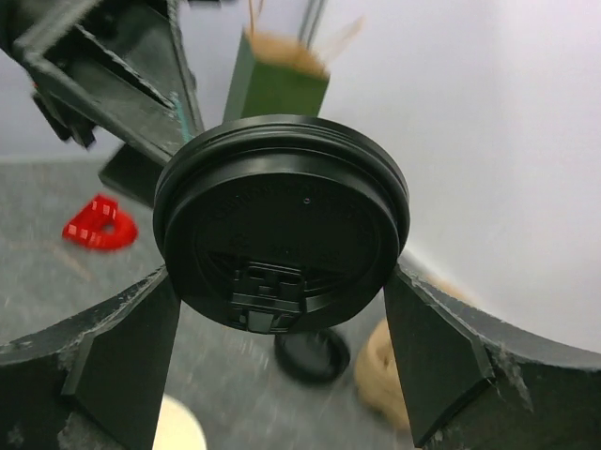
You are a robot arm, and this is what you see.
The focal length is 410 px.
From where the picture was taken, the surface at x=465, y=384 is about 0.08m away.
The segment joining the surface at x=465, y=384 and the surface at x=530, y=224 has a length of 0.66m.
The surface at x=198, y=22 has a depth from the camera of 0.76m.
Judging by eye, the surface at x=350, y=68 is 0.87m from the camera.
